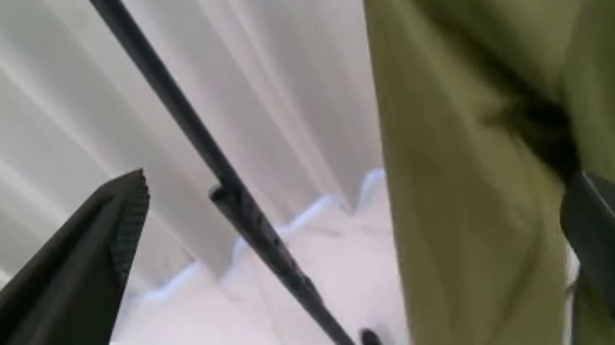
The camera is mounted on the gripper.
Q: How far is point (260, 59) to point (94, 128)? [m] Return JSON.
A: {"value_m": 0.37}
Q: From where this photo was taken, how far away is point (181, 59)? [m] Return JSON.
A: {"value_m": 1.13}
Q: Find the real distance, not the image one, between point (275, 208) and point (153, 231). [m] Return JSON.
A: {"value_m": 0.32}
